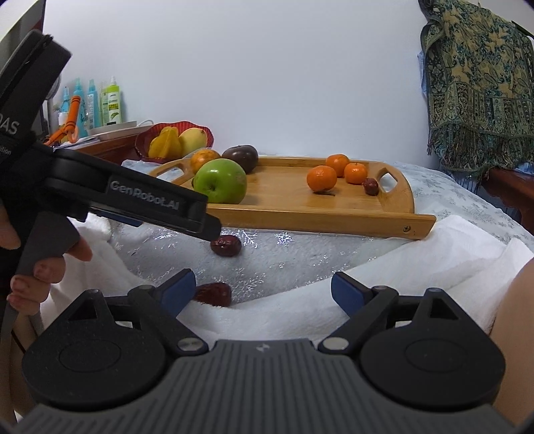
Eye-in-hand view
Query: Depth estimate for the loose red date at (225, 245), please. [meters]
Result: It's about 0.221 m away.
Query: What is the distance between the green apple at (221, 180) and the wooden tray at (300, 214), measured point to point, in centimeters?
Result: 9.0 cm
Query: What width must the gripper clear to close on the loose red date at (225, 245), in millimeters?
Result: Probably around 21 mm.
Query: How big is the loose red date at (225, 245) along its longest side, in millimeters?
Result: About 30 mm, I think.
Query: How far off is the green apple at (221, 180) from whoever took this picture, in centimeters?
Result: The camera is 25.8 cm from the green apple at (221, 180).
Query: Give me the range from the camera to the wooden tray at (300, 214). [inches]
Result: Estimated at 9.2 in.
